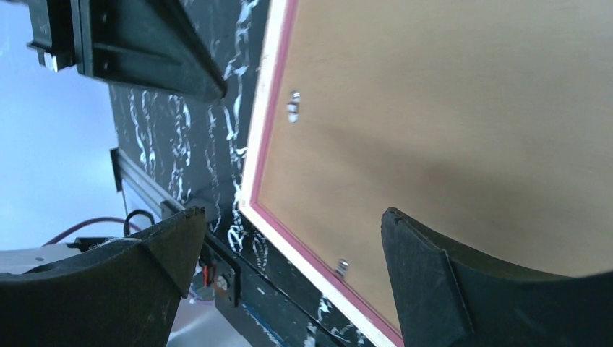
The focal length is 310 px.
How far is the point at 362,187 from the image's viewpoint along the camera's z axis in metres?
0.202

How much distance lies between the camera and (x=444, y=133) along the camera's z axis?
0.517ft

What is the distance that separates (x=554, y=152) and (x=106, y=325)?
0.168 meters

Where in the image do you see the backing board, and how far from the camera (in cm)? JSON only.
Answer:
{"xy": [434, 108], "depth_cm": 15.8}

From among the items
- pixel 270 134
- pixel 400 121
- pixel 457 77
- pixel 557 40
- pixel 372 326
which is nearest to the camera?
pixel 557 40

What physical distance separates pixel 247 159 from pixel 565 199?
209 millimetres

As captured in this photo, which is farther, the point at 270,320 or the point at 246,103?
the point at 270,320

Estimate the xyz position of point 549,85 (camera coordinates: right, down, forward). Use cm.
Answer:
(9.8, -3.7, 12.5)

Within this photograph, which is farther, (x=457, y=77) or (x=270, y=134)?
(x=270, y=134)

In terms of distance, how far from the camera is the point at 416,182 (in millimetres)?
175

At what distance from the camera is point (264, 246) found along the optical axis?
0.318 m

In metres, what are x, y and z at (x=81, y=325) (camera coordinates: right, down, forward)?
(-0.049, 0.032, 0.067)

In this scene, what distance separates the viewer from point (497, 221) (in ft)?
0.496

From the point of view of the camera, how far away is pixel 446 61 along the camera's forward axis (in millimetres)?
149

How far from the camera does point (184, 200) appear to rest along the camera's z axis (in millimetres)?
429

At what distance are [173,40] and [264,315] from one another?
298mm

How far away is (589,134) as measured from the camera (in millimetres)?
121

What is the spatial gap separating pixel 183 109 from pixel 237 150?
0.109 metres
